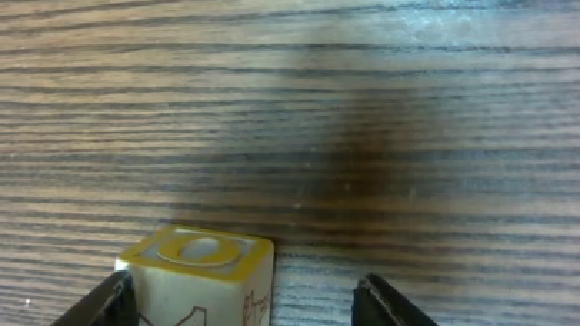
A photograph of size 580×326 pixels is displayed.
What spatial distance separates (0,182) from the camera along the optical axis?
13.4 centimetres

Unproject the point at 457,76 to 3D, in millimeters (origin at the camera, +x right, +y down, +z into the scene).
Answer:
(39, -20, 111)

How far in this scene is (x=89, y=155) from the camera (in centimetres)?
12.8

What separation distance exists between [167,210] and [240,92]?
39 millimetres

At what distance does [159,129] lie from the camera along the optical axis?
124mm

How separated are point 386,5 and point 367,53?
12 millimetres

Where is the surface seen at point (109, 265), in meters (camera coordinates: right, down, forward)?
(-0.052, 0.030, 0.132)

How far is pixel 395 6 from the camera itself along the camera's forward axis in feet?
0.36

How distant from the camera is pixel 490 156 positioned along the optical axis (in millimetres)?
112

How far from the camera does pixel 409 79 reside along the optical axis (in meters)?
0.11

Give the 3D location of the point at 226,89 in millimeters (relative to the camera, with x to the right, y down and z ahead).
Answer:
(-17, -19, 119)

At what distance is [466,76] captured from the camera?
4.35 inches

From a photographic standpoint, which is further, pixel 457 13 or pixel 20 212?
pixel 20 212

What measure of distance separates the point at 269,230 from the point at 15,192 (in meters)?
0.08

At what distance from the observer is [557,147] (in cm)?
11.0

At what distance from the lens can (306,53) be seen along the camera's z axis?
0.12 m

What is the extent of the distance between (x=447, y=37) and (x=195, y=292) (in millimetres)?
80

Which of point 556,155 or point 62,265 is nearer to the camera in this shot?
point 556,155

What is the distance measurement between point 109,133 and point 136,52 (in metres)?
0.02

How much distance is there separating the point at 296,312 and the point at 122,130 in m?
0.07
